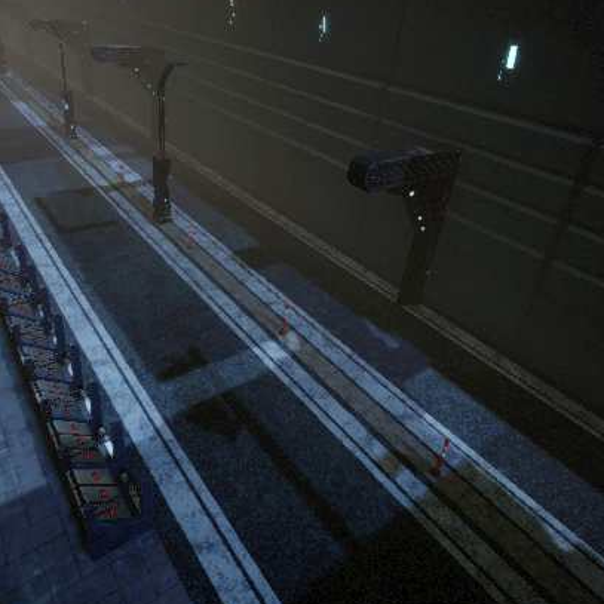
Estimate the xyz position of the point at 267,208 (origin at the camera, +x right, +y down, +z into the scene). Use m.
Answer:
(-1.45, -4.01, 19.64)

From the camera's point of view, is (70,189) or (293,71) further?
(70,189)

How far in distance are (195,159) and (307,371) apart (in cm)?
1595

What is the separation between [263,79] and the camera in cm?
1773

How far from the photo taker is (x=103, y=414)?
9976 millimetres

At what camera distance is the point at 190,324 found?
12728mm

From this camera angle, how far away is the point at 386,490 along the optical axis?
9.50 meters

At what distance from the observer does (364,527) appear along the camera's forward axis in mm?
8837

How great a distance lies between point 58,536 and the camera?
26.1ft

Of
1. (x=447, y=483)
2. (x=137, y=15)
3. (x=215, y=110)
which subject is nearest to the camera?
(x=447, y=483)

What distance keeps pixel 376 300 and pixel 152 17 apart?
2028 cm

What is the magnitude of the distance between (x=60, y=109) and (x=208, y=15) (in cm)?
1472

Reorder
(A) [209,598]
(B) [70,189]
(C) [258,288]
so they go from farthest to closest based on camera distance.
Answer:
(B) [70,189] → (C) [258,288] → (A) [209,598]

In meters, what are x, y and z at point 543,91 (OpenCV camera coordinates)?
(5.51, -4.83, 10.53)

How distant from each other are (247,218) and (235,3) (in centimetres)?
878

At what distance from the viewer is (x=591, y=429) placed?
11.5 meters

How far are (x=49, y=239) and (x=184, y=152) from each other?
11.1 m

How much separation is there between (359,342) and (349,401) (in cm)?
225

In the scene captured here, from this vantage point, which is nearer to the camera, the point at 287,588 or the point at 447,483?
the point at 287,588

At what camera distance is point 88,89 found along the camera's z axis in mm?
32416

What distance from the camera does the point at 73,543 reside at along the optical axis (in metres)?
7.91

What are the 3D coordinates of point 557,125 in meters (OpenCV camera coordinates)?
(5.87, -4.11, 10.76)

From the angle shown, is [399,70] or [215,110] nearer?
[399,70]
